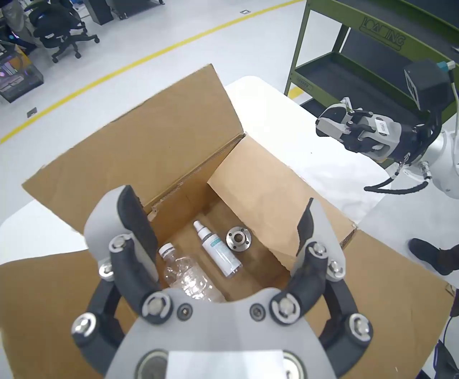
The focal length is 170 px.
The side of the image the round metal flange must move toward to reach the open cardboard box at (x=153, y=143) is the left.
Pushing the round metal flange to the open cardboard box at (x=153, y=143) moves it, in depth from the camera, closer
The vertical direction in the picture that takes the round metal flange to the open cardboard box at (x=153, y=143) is up.
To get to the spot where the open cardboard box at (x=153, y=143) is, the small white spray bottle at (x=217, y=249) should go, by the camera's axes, 8.8 cm to the left, 18.9 cm up and 11.2 cm back.
